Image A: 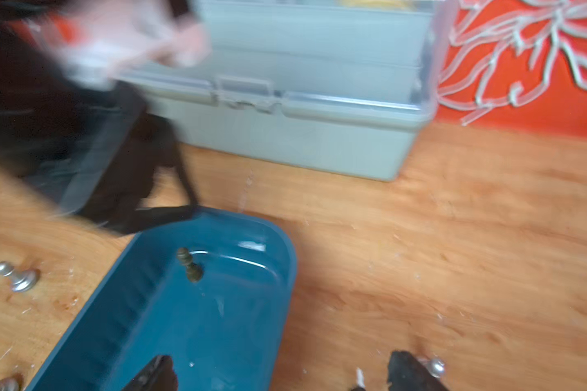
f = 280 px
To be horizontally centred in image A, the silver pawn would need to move right.
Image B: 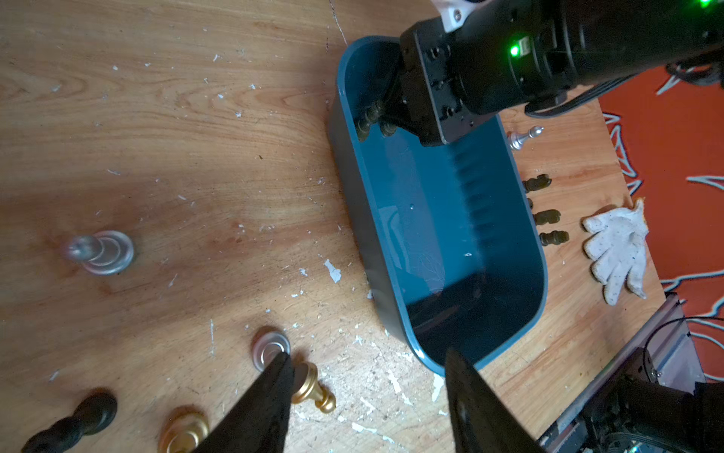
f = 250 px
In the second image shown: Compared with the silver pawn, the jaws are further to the right in the image.
